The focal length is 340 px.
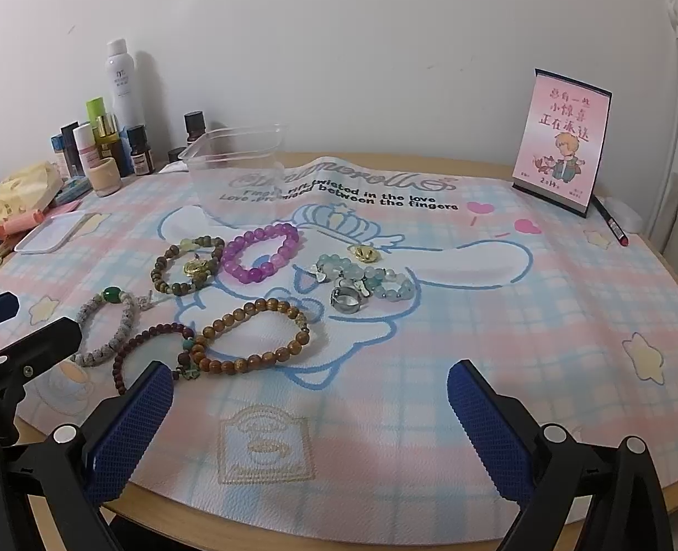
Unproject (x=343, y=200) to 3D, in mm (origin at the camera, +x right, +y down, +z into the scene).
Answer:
(5, -77, 343)

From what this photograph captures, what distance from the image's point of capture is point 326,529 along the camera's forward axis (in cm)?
11.5

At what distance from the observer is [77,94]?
0.443 meters

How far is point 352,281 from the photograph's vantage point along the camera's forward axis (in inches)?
9.70

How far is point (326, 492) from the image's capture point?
0.130m

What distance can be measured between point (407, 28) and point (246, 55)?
24.4 cm

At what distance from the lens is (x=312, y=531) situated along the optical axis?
0.114m

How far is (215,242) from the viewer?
0.293 meters

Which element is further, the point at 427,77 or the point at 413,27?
the point at 427,77

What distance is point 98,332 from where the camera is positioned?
0.662 feet

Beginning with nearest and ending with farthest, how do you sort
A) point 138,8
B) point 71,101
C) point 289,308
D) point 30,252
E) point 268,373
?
1. point 268,373
2. point 289,308
3. point 30,252
4. point 138,8
5. point 71,101

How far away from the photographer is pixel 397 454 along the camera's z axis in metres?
0.145

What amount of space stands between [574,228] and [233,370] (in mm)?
361

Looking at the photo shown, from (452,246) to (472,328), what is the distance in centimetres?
9.6

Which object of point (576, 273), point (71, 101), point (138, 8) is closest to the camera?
point (576, 273)

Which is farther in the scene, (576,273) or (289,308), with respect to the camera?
(576,273)

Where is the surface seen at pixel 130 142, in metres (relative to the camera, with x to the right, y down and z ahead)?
(-0.331, -0.216, 0.439)

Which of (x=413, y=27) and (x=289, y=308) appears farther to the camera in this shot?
(x=413, y=27)

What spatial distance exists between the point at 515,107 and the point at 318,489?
1.767 feet

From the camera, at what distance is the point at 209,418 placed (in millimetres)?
157

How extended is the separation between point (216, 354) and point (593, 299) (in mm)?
288

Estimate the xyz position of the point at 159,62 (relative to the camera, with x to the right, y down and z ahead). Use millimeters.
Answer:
(-293, -360, 426)

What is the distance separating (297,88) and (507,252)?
380 millimetres
